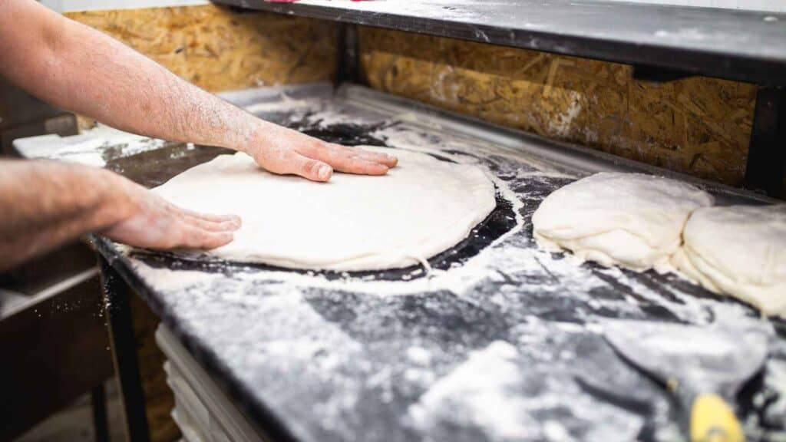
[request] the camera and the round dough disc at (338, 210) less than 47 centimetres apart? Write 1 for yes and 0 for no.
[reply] 0
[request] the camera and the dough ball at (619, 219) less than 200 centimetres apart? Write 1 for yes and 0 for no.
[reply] 1
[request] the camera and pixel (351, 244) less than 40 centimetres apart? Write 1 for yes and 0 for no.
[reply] 0
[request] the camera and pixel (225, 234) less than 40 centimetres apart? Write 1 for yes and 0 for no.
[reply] 0
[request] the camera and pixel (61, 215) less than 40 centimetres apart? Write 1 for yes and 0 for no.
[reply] 0
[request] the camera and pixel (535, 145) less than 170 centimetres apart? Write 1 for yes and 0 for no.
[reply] 1
